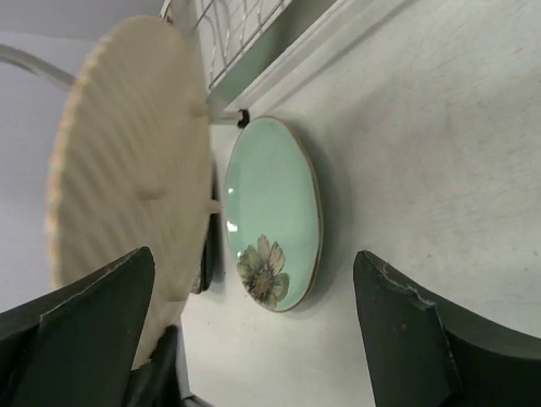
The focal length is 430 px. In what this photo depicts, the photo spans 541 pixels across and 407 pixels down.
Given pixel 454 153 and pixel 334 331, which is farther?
pixel 334 331

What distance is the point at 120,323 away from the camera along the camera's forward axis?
11.7 centimetres

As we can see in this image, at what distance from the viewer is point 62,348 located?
0.09 metres

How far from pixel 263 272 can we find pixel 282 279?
4.0 centimetres

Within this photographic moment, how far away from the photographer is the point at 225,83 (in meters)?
0.38

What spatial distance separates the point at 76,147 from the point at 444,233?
22.1cm

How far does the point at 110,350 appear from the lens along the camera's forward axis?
0.11m

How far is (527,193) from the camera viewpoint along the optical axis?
224 millimetres

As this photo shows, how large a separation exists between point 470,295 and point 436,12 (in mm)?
177

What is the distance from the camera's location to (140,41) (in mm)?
196

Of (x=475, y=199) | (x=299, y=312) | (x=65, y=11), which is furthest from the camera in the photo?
(x=65, y=11)

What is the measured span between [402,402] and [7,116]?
873 millimetres

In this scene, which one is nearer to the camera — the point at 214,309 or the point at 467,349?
the point at 467,349

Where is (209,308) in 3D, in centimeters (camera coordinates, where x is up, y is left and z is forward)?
(-16.6, 9.7, 66.8)

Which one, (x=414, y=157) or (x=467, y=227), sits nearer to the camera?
(x=467, y=227)

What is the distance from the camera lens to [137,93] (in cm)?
19.0

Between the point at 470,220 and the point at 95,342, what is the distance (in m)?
0.23

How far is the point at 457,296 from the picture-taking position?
0.27 m

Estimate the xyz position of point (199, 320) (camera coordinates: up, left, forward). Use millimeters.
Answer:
(-196, 120, 710)

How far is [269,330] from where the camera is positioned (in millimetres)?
490

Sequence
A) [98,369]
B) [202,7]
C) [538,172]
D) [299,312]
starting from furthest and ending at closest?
[202,7], [299,312], [538,172], [98,369]

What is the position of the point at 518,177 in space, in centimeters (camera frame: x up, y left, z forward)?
(1.4, -13.4, 22.8)

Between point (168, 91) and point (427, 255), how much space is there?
194 mm
